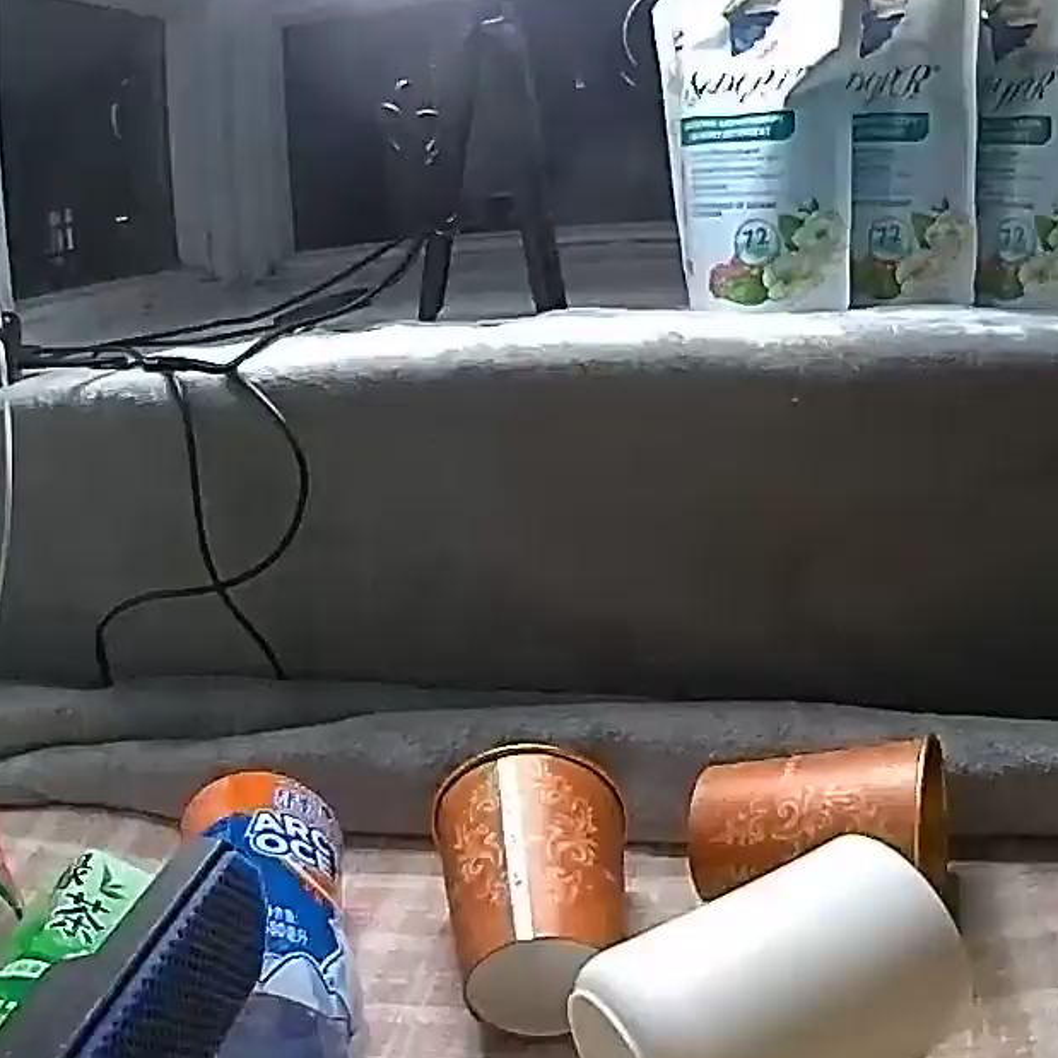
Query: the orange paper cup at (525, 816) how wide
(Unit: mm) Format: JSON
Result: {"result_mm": 57}
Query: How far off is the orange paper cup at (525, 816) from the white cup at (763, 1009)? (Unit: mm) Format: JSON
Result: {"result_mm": 116}
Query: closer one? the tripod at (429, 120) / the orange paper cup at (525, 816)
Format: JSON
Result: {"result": "orange paper cup"}
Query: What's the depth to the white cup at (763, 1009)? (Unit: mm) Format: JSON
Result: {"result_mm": 246}
